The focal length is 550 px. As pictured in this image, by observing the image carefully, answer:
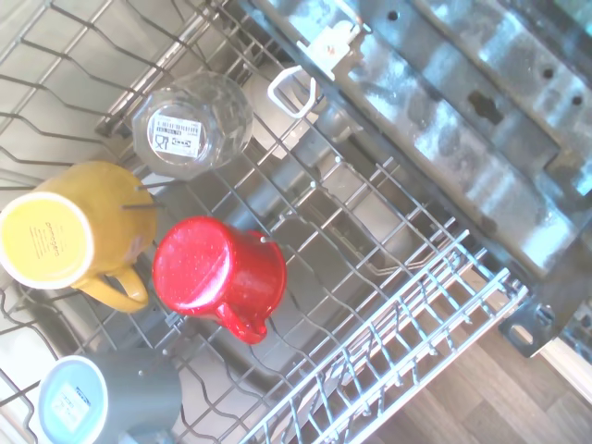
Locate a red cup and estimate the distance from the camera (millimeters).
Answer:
(217, 274), 422 millimeters

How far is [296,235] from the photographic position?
0.526m

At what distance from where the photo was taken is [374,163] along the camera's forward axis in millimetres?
510

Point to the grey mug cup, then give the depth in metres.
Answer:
[103,399], 0.430 metres

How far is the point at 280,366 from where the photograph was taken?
545 mm

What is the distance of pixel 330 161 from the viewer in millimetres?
513

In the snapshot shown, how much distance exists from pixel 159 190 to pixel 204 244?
0.134 metres

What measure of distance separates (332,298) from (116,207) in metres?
0.210

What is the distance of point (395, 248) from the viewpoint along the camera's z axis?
0.510m

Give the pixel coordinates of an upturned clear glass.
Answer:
(191,120)

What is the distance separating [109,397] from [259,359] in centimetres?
15.9

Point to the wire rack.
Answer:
(370, 277)

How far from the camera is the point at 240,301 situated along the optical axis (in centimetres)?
43.9

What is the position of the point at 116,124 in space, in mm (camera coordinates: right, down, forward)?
(-189, -101, 561)

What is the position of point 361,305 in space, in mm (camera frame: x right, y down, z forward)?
(53, 75, 513)

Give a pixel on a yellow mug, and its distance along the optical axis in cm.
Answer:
(60,231), 42.6 cm

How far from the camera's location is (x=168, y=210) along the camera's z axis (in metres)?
0.540

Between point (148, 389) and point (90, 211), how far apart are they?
158 mm

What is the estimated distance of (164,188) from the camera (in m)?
0.538
